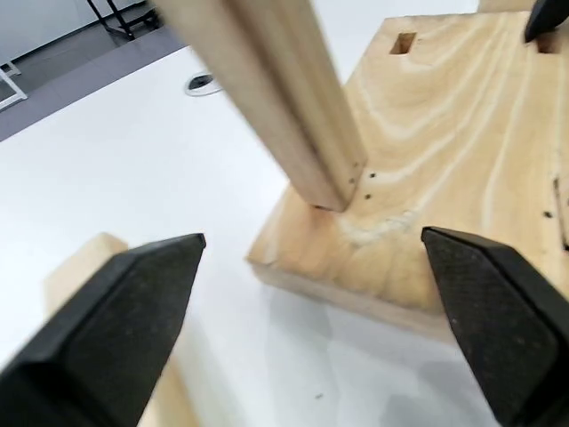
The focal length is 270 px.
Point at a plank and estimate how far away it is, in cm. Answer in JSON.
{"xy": [263, 49], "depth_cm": 7.2}
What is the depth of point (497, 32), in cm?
16.8
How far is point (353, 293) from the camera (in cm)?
10.9
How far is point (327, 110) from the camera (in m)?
0.097
